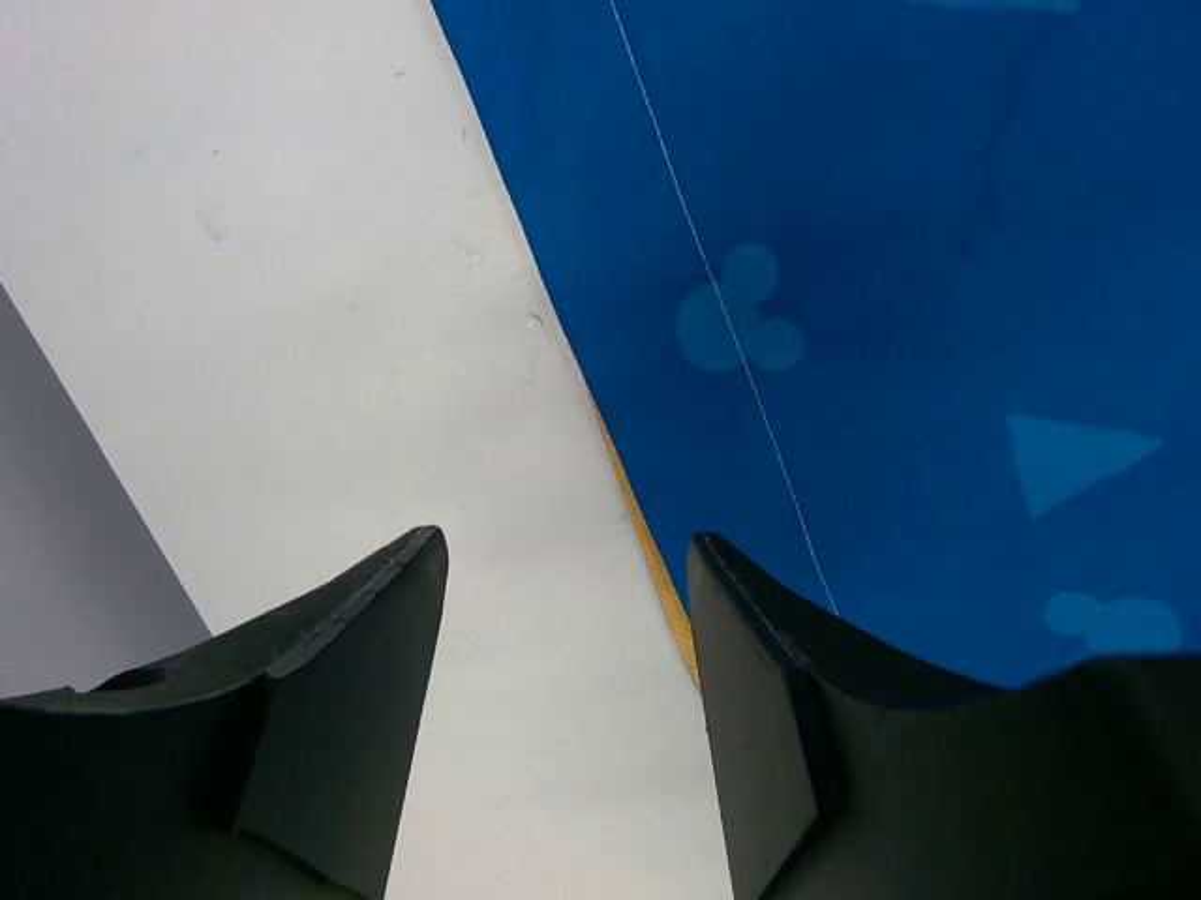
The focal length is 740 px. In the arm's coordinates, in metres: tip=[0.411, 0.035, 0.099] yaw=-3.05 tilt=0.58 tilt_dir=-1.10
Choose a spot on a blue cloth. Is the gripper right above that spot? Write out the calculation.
Blue cloth: at (941, 195)
Spot straight below the gripper: (637, 434)
Offset right in the image ≈ 0.073 m
Offset up in the image ≈ 0.068 m
Image right, in the arm's axes = (cos(yaw), sin(yaw)) = (cos(-3.05), sin(-3.05)) = (-0.996, -0.091)
Image up, in the arm's axes = (-sin(yaw), cos(yaw)) = (0.091, -0.996)
Move = offset right * image right + offset up * image up = 0.073 * (-0.996, -0.091) + 0.068 * (0.091, -0.996) = (-0.067, -0.074) m
Target = tip + move = (0.411, 0.035) + (-0.067, -0.074) = (0.344, -0.039) m
Distance to move = sqrt((-0.067)^2 + (-0.074)^2) = 0.100 m
Lined up (within 0.02 m)? 0.100 >= 0.02, so no
